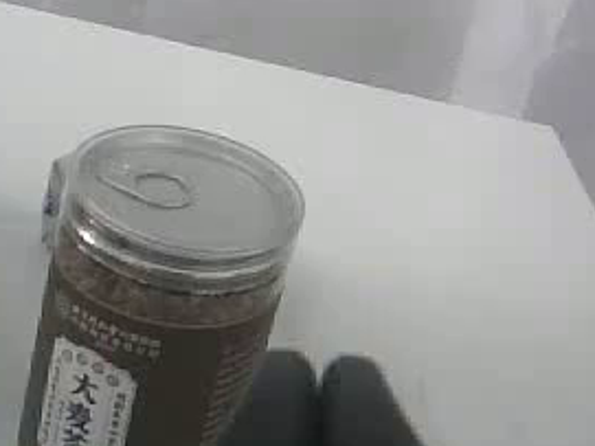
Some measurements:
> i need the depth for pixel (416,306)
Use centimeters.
about 53.9 cm
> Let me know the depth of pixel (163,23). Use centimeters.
about 81.3 cm
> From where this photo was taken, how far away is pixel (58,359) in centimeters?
about 33.7 cm
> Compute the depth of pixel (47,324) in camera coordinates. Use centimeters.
about 34.3 cm
